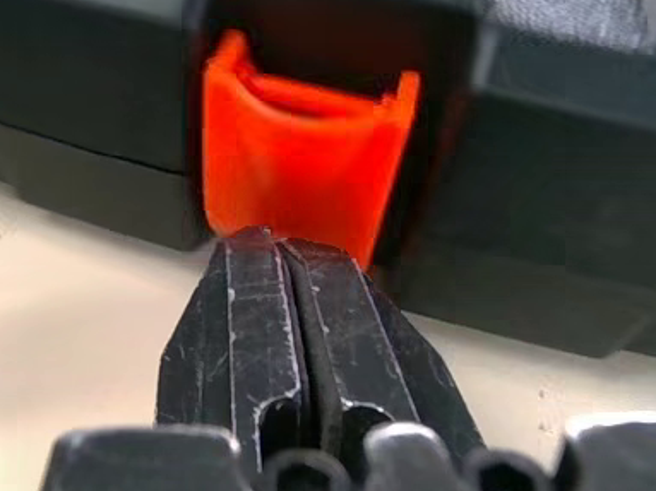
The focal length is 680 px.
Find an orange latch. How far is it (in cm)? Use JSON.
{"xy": [298, 156], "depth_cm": 9.1}
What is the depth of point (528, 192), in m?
0.091
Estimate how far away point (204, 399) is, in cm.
6.3
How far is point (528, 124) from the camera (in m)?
0.084
